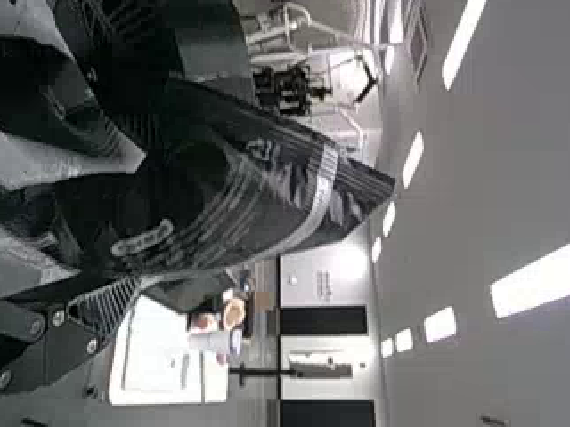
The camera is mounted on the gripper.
The straight-line distance between the surface at 521,25 and the surface at 285,283 is 648 cm.
The straight-line distance between the surface at 285,331 and the surface at 316,303 is 95 cm.
The straight-line distance between the surface at 230,112 and the surface at 551,125 is 310 cm.
Checking the surface at 230,112 against the surface at 285,283, the one with less depth is the surface at 230,112.
